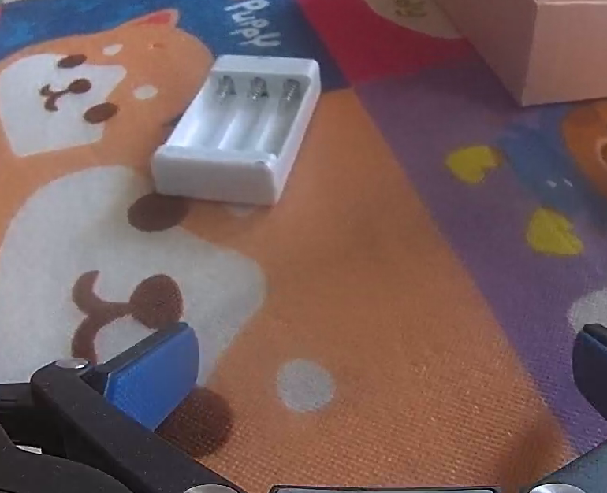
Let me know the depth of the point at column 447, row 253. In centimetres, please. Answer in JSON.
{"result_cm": 19.0}
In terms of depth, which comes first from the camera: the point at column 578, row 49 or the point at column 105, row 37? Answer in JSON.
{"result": "point at column 578, row 49"}
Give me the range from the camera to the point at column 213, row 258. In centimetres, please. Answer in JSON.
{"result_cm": 19.7}
